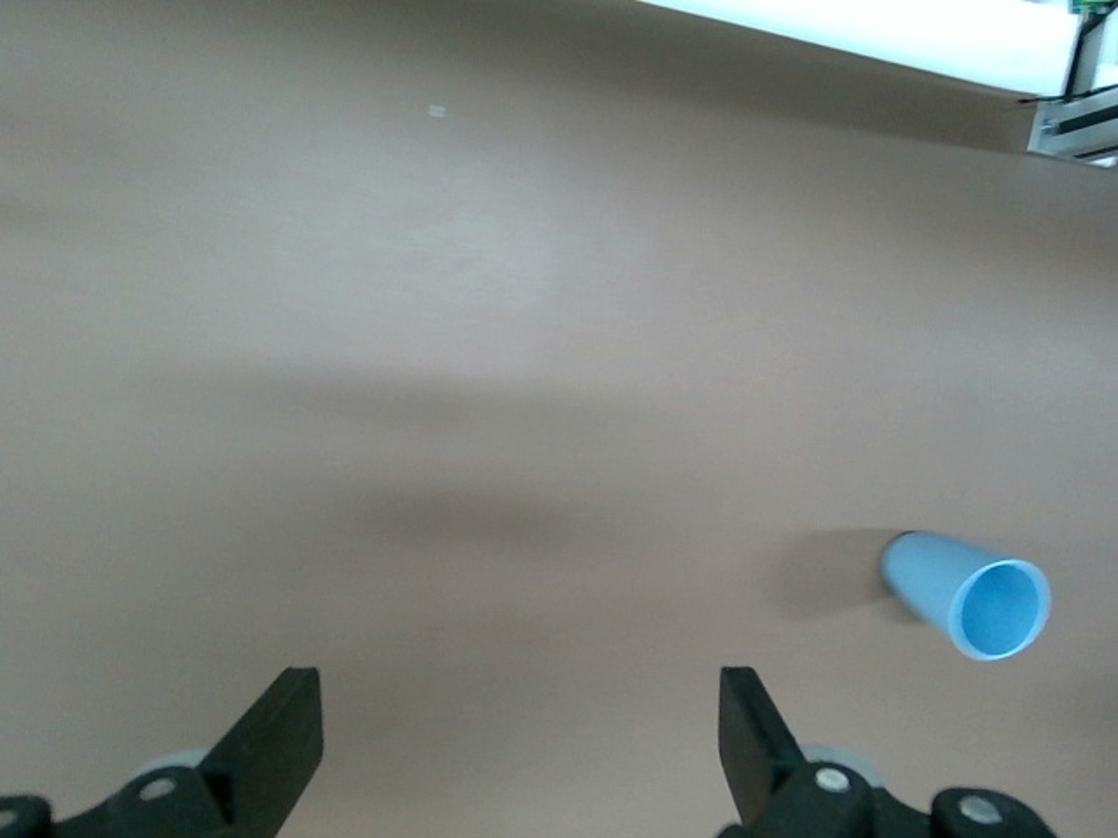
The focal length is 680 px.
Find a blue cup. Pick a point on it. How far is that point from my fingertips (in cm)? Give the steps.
Where the fingertips would meet: pixel (521, 682), depth ≈ 16.4 cm
Blue cup: pixel (984, 597), depth ≈ 55.6 cm
Ahead = object depth - fingertip depth = 55.6 - 16.4 = 39.2 cm
Right of the fingertips ≈ 35.8 cm
Down from the fingertips ≈ 8.0 cm
Distance = √(ahead² + right² + down²) = √(39.2² + 35.8² + 8.0²) = 53.7 cm
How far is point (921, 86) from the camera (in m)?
0.535
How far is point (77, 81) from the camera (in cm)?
44.2
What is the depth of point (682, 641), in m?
0.592
